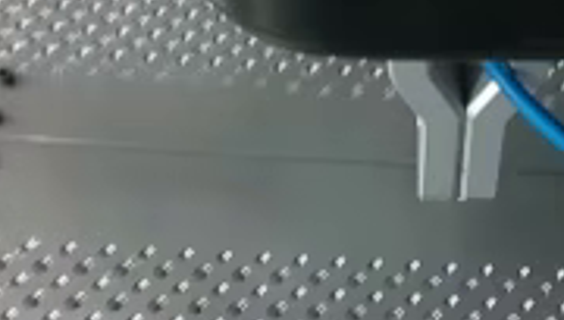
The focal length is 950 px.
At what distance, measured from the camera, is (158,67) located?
23.28 inches

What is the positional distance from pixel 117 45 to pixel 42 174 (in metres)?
0.103

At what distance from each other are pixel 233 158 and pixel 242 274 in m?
0.075

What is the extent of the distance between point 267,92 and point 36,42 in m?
0.146

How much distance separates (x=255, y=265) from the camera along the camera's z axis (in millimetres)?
506

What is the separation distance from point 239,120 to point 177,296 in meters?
0.119

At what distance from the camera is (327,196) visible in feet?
1.750

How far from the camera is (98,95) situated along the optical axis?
577 millimetres

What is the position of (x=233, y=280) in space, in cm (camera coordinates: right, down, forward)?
(-2.5, 6.2, 50.1)

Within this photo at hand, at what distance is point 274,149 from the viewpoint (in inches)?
21.81

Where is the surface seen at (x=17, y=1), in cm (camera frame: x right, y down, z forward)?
(-16.6, -10.0, 62.4)

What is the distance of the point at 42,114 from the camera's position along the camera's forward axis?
567mm

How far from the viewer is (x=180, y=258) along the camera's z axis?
0.509 metres

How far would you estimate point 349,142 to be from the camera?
1.826 ft

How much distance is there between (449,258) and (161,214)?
15.7 cm

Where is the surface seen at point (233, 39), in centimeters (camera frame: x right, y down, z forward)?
(-3.0, -7.6, 60.6)

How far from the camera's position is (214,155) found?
550mm

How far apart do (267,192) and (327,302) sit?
0.076 m
